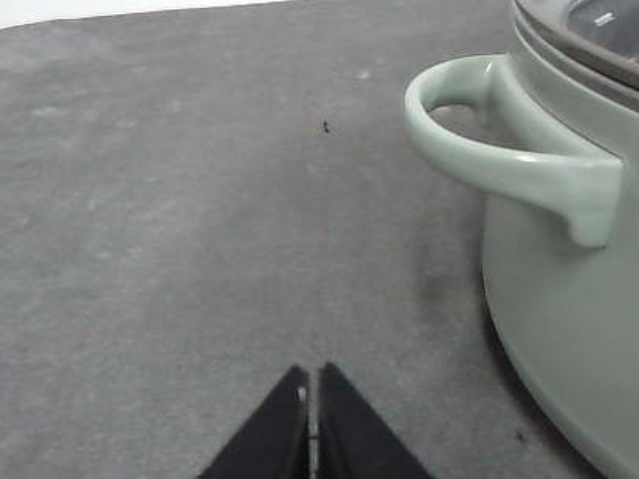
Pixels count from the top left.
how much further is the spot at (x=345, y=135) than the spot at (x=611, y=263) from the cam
approx. 11.3 in
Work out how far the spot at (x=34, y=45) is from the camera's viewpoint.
approx. 27.4 in
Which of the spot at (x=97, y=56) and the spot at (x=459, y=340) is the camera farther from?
the spot at (x=97, y=56)
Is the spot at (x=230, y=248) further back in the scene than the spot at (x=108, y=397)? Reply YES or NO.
YES
